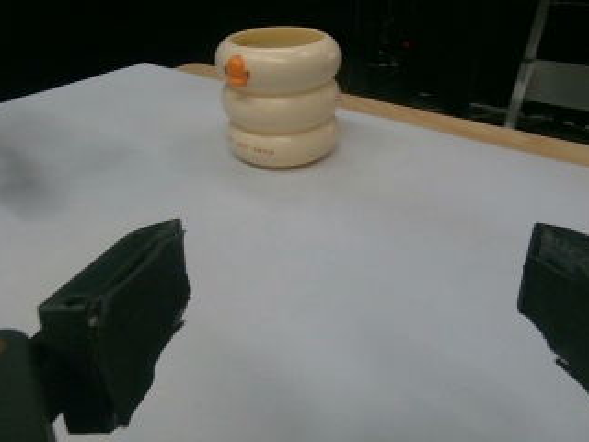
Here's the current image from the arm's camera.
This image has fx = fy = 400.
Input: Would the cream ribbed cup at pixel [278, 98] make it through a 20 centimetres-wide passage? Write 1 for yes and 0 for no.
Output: 1
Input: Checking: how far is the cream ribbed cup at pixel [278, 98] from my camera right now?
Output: 310 millimetres
